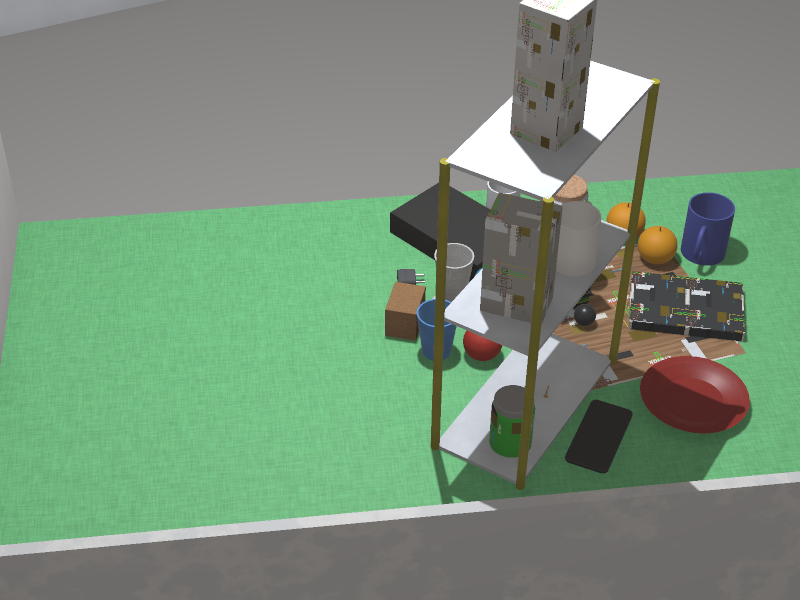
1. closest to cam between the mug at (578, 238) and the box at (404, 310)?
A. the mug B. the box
A
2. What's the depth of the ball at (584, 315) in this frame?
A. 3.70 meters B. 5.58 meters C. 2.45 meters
C
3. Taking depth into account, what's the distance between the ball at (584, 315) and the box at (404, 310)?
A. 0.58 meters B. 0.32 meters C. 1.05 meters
B
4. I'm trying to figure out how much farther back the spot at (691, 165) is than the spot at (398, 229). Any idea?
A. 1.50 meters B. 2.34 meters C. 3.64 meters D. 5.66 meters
A
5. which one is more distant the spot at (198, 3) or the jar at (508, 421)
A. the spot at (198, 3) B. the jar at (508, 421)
A
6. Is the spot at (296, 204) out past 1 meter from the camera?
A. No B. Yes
B
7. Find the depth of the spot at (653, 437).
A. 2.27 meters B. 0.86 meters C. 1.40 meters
A
